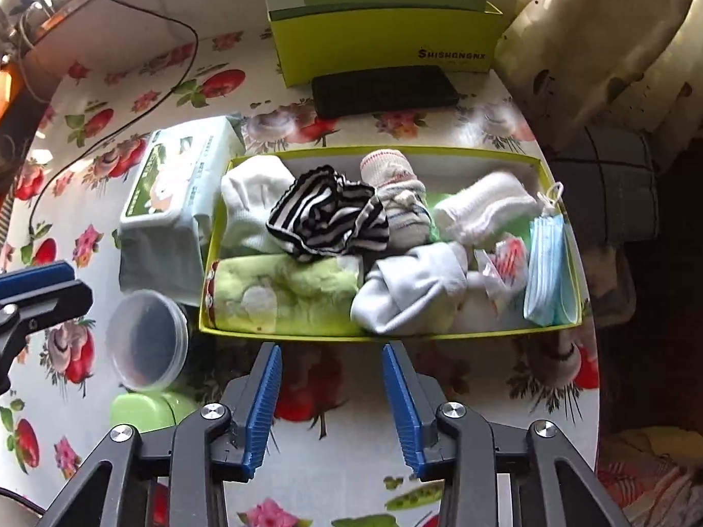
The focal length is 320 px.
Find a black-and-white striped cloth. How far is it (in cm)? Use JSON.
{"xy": [329, 213], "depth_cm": 21.4}
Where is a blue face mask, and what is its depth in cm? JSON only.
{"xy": [547, 248], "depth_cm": 18.8}
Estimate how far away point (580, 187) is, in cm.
41.9
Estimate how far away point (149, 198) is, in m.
0.213
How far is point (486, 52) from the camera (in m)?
0.294
